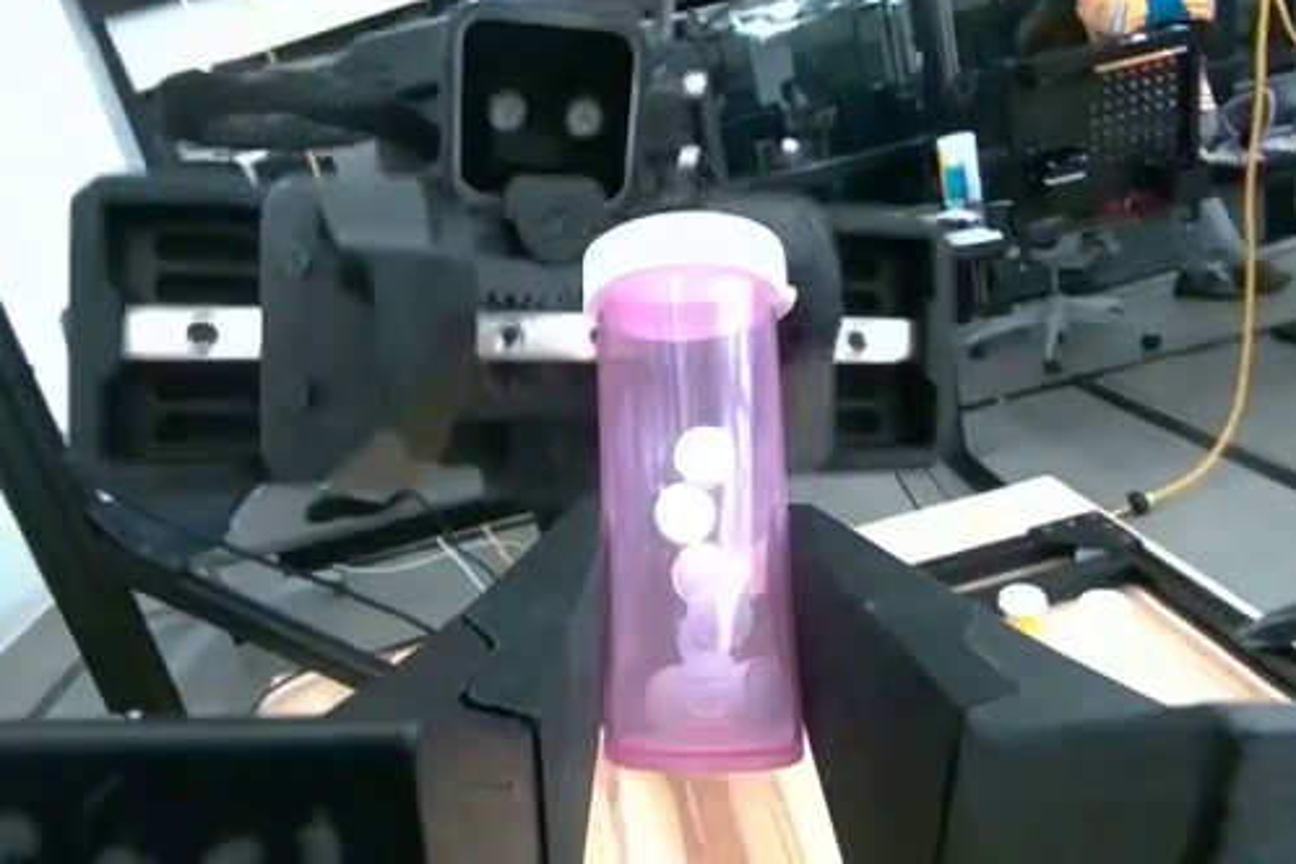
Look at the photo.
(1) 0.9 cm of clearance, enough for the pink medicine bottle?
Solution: No
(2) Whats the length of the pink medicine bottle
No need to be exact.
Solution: 6 cm
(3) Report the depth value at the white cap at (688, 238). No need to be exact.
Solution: 10 cm
